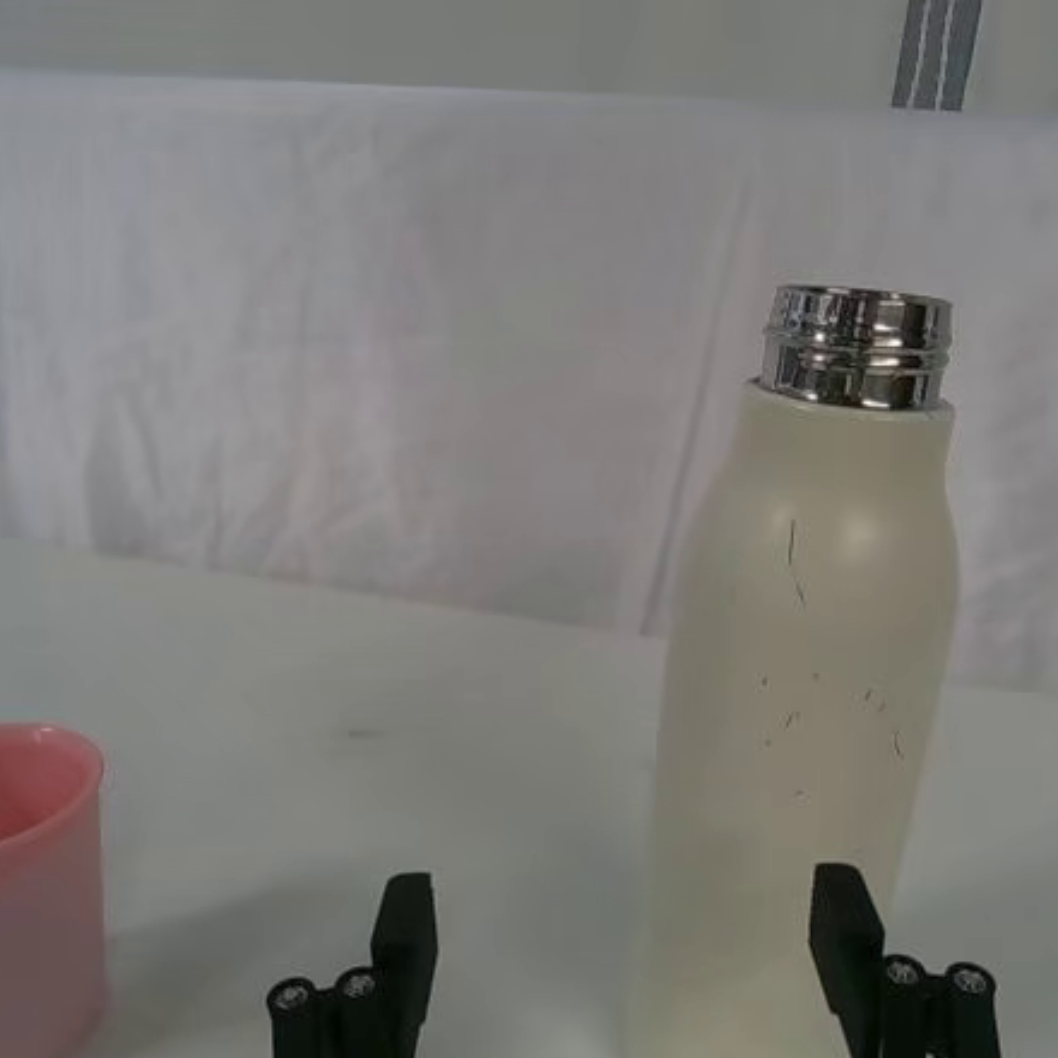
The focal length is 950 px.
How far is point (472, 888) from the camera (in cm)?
35.5
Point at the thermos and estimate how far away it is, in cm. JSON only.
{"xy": [797, 749], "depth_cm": 20.8}
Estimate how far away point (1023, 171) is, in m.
0.513
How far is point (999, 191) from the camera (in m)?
0.518
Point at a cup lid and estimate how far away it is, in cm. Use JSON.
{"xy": [859, 349], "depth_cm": 19.5}
